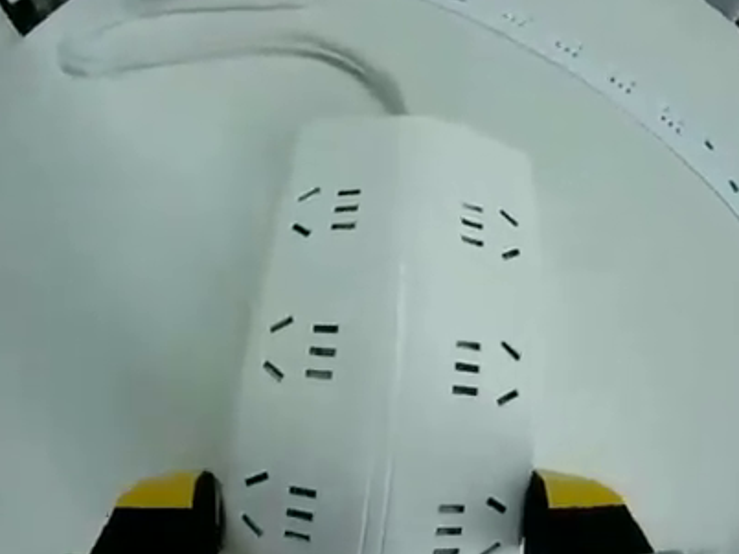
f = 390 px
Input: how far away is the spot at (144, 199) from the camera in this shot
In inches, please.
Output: Approximately 7.2 in
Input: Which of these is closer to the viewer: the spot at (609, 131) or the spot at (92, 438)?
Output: The spot at (92, 438)
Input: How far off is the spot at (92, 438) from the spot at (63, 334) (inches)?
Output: Approximately 2.3 in
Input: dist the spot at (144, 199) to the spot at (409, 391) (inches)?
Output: Approximately 6.7 in
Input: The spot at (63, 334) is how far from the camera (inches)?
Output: Approximately 6.1 in
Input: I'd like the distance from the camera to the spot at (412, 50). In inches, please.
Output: Approximately 8.7 in
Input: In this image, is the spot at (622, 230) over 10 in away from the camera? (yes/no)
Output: No
